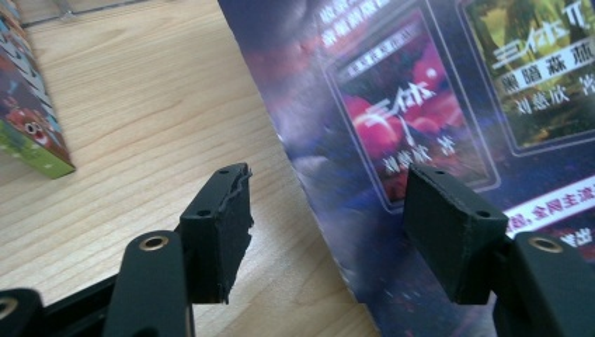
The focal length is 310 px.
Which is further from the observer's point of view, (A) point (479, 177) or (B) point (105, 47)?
(B) point (105, 47)

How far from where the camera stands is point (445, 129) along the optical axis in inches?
4.19

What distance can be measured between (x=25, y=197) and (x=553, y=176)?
8.13 inches

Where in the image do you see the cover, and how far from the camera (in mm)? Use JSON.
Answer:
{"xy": [423, 91], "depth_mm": 106}

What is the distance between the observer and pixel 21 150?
0.392 feet

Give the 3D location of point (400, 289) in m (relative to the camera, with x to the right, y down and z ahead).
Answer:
(0.035, 0.041, 0.104)

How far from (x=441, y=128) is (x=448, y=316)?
0.06 m

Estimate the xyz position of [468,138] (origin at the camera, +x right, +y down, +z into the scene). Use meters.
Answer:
(0.059, -0.011, 0.106)

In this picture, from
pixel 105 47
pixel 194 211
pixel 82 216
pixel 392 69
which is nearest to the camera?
pixel 194 211

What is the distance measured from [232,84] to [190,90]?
0.03 metres

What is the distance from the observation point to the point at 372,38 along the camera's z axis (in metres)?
0.10

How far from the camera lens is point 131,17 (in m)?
0.23

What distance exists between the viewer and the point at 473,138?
105 millimetres

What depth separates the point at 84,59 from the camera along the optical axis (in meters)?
0.19

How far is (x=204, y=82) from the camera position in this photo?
190 mm

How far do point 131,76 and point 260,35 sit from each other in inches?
4.70

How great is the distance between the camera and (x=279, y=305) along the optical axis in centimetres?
11.3

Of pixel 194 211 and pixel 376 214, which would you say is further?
pixel 376 214
